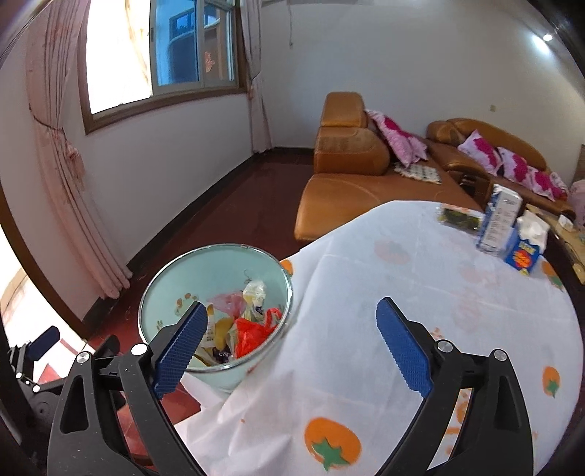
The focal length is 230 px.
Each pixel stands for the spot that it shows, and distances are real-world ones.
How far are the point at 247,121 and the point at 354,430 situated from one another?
257.5 cm

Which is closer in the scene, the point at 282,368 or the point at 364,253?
the point at 282,368

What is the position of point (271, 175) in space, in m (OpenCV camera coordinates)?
(-0.183, -0.666, 2.268)

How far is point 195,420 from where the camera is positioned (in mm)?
258

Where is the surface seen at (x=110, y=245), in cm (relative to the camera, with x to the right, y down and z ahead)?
(-82.4, 2.5, 80.0)

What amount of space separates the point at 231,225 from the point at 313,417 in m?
1.465

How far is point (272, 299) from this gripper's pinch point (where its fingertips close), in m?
0.192

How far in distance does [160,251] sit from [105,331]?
651 millimetres

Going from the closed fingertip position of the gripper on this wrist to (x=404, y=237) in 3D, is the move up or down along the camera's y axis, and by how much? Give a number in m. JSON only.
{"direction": "up", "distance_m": 0.042}

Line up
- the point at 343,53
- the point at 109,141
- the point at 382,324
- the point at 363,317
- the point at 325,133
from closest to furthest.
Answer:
the point at 382,324 < the point at 363,317 < the point at 109,141 < the point at 325,133 < the point at 343,53

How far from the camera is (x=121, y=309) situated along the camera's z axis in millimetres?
907

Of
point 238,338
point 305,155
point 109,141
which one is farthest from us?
point 305,155

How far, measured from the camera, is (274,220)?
61.96 inches

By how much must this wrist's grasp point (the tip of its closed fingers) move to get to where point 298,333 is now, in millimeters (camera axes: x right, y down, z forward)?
(9, 65, 104)

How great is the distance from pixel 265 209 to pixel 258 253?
139.1 centimetres

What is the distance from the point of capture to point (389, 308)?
0.098 m

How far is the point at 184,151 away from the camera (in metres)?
1.396

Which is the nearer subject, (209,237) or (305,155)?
(209,237)

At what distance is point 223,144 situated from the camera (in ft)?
6.140

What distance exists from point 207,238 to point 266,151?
1619 millimetres

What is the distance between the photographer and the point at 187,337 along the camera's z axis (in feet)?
0.291

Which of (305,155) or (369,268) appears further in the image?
(305,155)

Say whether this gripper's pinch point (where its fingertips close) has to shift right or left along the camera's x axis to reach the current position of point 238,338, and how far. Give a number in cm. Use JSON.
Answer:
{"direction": "left", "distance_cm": 6.7}

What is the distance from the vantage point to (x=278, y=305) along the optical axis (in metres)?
0.300

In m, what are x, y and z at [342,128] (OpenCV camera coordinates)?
(0.317, -0.675, 1.224)

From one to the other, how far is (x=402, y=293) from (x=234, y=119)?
220.6 cm

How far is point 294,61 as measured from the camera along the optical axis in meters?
1.974
